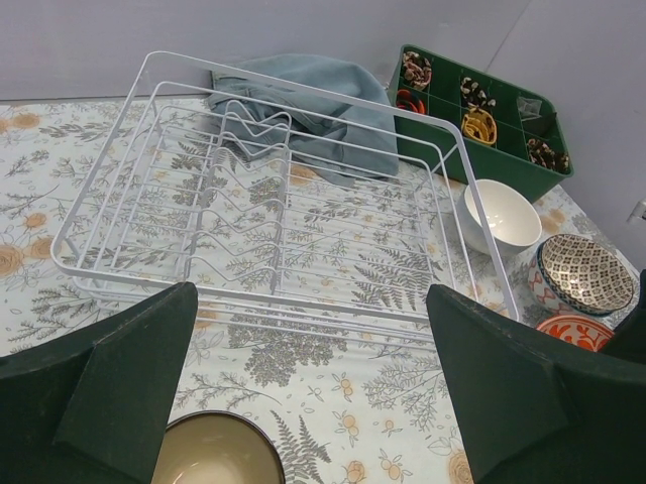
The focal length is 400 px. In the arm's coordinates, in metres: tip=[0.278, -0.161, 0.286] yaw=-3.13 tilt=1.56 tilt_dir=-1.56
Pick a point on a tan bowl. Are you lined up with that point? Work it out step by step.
Tan bowl: at (209, 448)
Where the gripper would land if lowered straight down: (238, 431)
Error right in the image ~ -0.018 m
Error up in the image ~ -0.008 m
Image right, in the arm's axes = (cos(yaw), sin(yaw)) = (cos(-3.13), sin(-3.13)) = (-1.000, -0.012)
Image up, in the arm's axes = (-sin(yaw), cos(yaw)) = (0.012, -1.000)
Move = error right * image right + error up * image up = -0.018 * (-1.000, -0.012) + (-0.008) * (0.012, -1.000) = (0.018, 0.008) m
New position = tip + move = (0.278, -0.161) + (0.018, 0.008) = (0.296, -0.153) m
Distance to move = sqrt(0.018**2 + 0.008**2) = 0.01970 m
Lined up (within 0.02 m)? 0.01970 < 0.02, so yes
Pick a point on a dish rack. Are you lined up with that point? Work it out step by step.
Dish rack: at (196, 202)
Where the gripper would land if lowered straight down: (238, 431)
Error right in the image ~ -0.080 m
Error up in the image ~ 0.269 m
Image right, in the arm's axes = (cos(yaw), sin(yaw)) = (cos(-3.13), sin(-3.13)) = (-1.000, -0.012)
Image up, in the arm's axes = (-sin(yaw), cos(yaw)) = (0.012, -1.000)
Move = error right * image right + error up * image up = -0.080 * (-1.000, -0.012) + 0.269 * (0.012, -1.000) = (0.083, -0.268) m
New position = tip + move = (0.278, -0.161) + (0.083, -0.268) = (0.361, -0.429) m
Distance to move = sqrt(0.083**2 + (-0.268)**2) = 0.281 m
Lined up (within 0.02 m)? 0.281 >= 0.02, so no
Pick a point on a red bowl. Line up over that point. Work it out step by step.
Red bowl: at (581, 332)
Where the gripper would land if lowered straight down: (238, 431)
Error right in the image ~ 0.326 m
Error up in the image ~ 0.103 m
Image right, in the arm's axes = (cos(yaw), sin(yaw)) = (cos(-3.13), sin(-3.13)) = (-1.000, -0.012)
Image up, in the arm's axes = (-sin(yaw), cos(yaw)) = (0.012, -1.000)
Move = error right * image right + error up * image up = 0.326 * (-1.000, -0.012) + 0.103 * (0.012, -1.000) = (-0.325, -0.107) m
New position = tip + move = (0.278, -0.161) + (-0.325, -0.107) = (-0.047, -0.268) m
Distance to move = sqrt((-0.325)**2 + (-0.107)**2) = 0.342 m
Lined up already (within 0.02 m)? 0.342 >= 0.02, so no
